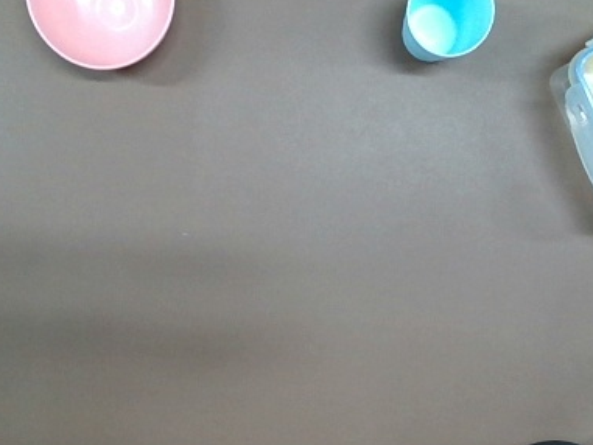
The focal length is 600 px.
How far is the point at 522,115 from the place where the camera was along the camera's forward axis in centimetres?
61.4

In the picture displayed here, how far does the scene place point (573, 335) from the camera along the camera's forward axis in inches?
24.95

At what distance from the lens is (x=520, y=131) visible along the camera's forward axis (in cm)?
61.6

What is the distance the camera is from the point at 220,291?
63.2 centimetres

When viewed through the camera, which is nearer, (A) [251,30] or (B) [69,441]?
(A) [251,30]

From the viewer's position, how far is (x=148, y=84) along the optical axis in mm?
614

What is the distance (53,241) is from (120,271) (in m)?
0.075

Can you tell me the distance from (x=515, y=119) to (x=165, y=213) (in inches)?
14.56

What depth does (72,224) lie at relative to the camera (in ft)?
2.056

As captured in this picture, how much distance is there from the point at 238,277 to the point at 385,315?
0.159 metres

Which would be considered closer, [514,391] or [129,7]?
[129,7]

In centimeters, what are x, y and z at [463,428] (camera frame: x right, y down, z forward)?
(18.3, 22.7, 64.4)

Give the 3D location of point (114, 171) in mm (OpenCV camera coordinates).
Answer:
(-185, -51, 622)

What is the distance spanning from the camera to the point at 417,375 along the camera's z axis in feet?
2.096

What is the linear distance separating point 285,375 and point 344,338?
0.076 m

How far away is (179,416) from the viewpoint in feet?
2.114

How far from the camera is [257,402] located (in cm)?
64.2

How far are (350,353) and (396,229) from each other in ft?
0.463

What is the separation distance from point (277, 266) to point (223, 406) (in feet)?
0.543

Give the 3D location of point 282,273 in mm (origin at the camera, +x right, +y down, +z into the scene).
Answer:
(-14, 53, 630)
